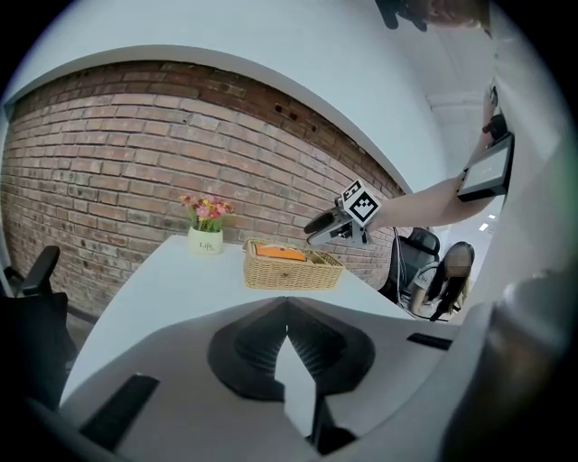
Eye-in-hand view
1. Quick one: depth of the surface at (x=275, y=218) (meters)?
0.63 m.
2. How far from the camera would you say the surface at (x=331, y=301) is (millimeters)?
365 mm.
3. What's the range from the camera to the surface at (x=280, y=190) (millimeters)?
598 mm.
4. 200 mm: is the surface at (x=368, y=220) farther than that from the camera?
Yes.
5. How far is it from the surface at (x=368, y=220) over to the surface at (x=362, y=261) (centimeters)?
96 cm.
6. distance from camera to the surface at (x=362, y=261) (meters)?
1.08 m.
